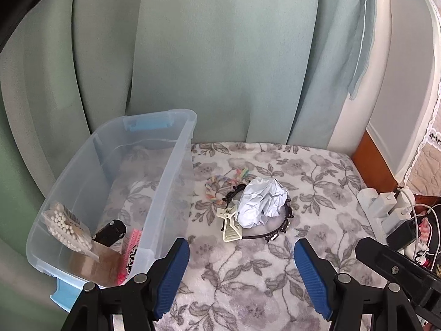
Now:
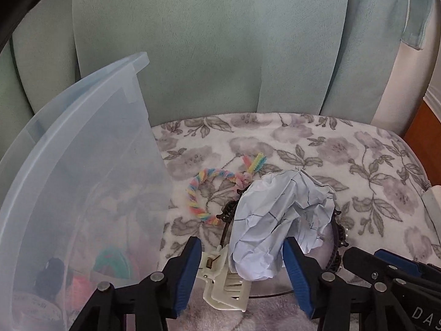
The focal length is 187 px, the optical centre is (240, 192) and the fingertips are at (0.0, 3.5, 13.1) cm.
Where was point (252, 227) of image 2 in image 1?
[253, 198]
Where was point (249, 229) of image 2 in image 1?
[251, 199]
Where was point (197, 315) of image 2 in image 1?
[210, 249]
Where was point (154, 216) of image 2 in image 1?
[184, 199]
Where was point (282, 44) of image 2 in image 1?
[264, 100]
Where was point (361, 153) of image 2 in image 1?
[312, 169]
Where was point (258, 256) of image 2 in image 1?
[253, 211]
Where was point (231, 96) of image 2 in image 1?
[230, 131]
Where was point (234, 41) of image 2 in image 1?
[235, 96]
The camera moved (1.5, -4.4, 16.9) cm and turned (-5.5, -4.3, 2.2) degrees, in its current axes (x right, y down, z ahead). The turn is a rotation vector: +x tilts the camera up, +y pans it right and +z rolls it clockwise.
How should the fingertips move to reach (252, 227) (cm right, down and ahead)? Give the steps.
Same point in image 1: (253, 198)
Lens distortion: small
With the camera's turn undone = (253, 198) rotated by (5.5, 4.3, -2.2) degrees = (267, 179)
Disparity in y = 179 - 227 = -48 px
Pixels from centre = 179 - 192 = -13 px
Depth = (focal length · move down - pixels from centre · move ahead) / disparity = (187 · (-4.4) - (-13) · 16.9) / (-48) = (-822.8 - (-219.7)) / (-48) = -603.1 / (-48) = 12.6 cm
Right of the camera = (x - centre x) · depth / focal length = (252 - 240) · 12.6 / 187 = 0.8 cm
Down from the camera = (y - centre y) · depth / focal length = (227 - 192) · 12.6 / 187 = 2.4 cm
Offset = (right, down, depth) - fingertips = (0.8, 2.4, 12.6) - (0.0, 3.5, 13.1) = (0.8, -1.1, -0.5) cm
Is that point where the fingertips would close? maybe
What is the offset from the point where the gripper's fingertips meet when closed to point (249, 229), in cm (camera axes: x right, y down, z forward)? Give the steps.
Same point in image 1: (251, 199)
Lens distortion: small
With the camera's turn undone = (251, 199) rotated by (5.5, 4.3, -2.2) degrees = (265, 180)
Disparity in y = 180 - 229 = -49 px
Pixels from centre = 180 - 192 = -12 px
Depth = (focal length · move down - pixels from centre · move ahead) / disparity = (187 · (-4.4) - (-12) · 16.9) / (-49) = (-822.8 - (-202.8)) / (-49) = -620 / (-49) = 12.7 cm
Right of the camera = (x - centre x) · depth / focal length = (249 - 240) · 12.7 / 187 = 0.6 cm
Down from the camera = (y - centre y) · depth / focal length = (229 - 192) · 12.7 / 187 = 2.5 cm
Offset = (right, down, depth) - fingertips = (0.6, 2.5, 12.7) - (0.0, 3.5, 13.1) = (0.6, -1.0, -0.4) cm
Is that point where the fingertips would close? yes
